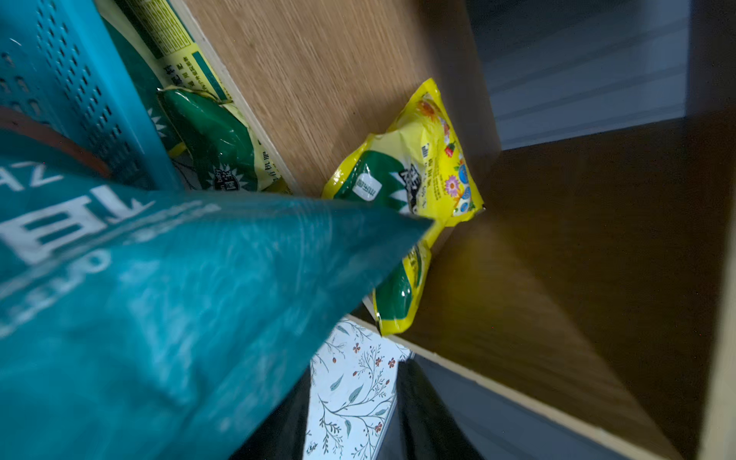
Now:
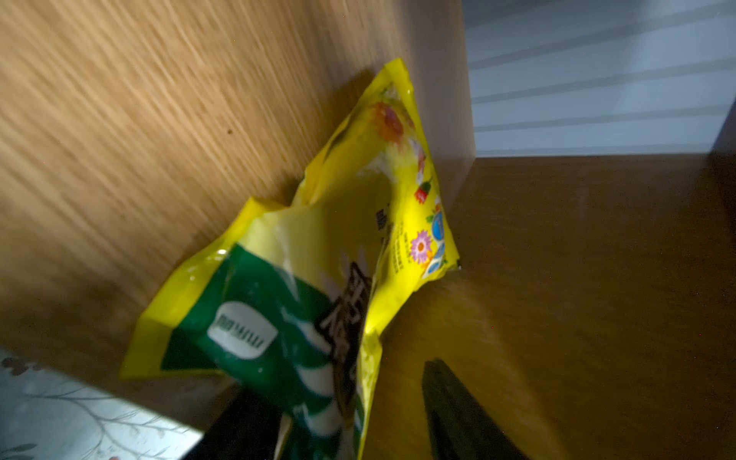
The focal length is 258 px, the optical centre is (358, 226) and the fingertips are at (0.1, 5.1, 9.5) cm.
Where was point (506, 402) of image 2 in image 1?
[513, 274]
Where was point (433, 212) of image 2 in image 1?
[458, 164]
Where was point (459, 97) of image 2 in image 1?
[485, 116]
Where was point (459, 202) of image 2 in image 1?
[489, 177]
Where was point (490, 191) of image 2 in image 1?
[512, 169]
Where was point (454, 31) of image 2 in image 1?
[474, 71]
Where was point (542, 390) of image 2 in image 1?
[539, 265]
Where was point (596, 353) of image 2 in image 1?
[578, 241]
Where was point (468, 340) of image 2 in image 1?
[490, 251]
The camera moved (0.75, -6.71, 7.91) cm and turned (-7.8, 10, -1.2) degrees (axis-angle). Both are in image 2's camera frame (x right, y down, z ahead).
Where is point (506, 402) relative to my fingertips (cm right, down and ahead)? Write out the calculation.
Same point in image 1: (513, 274)
Lens distortion: small
Corrected for the turn = (513, 274) rotated by (7.8, -10, 1.2) degrees = (455, 238)
Shift in y = 238 - 402 = -164 px
Pixels from centre = 238 - 226 = 12 px
Depth = (focal length × move down - pixels from centre × move ahead) / shift = (258 × (-6.71) - 12 × 7.91) / (-164) = (-1731.18 - 94.92) / (-164) = -1826.1 / (-164) = 11.1 cm
Right of the camera ≈ 6.4 cm
Down from the camera ≈ 7.1 cm
From the fingertips = (right, down, depth) - fingertips = (6.4, 7.1, 11.1) - (0.1, 5.1, 9.5) = (6.3, 2.0, 1.6) cm
Between the fingers? no
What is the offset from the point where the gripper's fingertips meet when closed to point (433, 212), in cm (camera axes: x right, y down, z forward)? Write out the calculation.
Same point in image 1: (458, 164)
Lens distortion: small
Corrected for the turn = (458, 164) rotated by (7.8, -10, 1.2) degrees = (414, 131)
Shift in y = 131 - 212 = -81 px
Pixels from centre = 131 - 226 = -95 px
Depth = (focal length × move down - pixels from centre × move ahead) / shift = (258 × (-6.71) - (-95) × 7.91) / (-81) = (-1731.18 - (-751.45)) / (-81) = -979.73 / (-81) = 12.1 cm
Right of the camera = (x - centre x) × depth / focal length = (433 - 358) × 12.1 / 258 = 3.5 cm
Down from the camera = (y - centre y) × depth / focal length = (212 - 226) × 12.1 / 258 = -0.7 cm
From the fingertips = (right, down, depth) - fingertips = (3.5, -0.7, 12.1) - (0.1, 5.1, 9.5) = (3.4, -5.8, 2.6) cm
Between the fingers? no
